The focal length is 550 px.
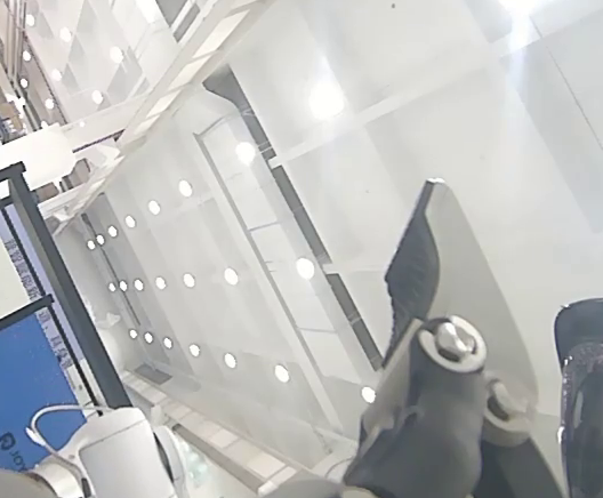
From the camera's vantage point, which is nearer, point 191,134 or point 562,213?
point 562,213

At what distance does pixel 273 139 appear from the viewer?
621.7 centimetres

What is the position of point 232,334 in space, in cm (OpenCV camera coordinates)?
(-89.0, 110.2, 733.1)

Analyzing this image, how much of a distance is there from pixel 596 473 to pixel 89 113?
6.769m

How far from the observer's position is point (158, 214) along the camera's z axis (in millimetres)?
7007

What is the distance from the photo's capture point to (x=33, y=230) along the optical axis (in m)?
1.052

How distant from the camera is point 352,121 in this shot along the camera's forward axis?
567.3cm

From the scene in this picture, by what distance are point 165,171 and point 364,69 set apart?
9.735ft

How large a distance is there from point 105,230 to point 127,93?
1816 mm

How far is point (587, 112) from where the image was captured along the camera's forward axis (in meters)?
4.940

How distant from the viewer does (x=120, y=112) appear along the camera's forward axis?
6.326 metres

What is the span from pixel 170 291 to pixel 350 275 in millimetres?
2397

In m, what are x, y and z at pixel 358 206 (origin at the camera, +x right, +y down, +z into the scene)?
(0.574, -0.451, 6.010)

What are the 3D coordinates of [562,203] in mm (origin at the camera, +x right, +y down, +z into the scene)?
(2093, -392, 5062)

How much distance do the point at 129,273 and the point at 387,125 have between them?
3.726m

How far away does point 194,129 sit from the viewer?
22.089ft

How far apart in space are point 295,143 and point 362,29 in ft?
4.529

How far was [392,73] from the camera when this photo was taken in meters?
5.380

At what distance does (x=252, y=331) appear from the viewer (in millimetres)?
7186
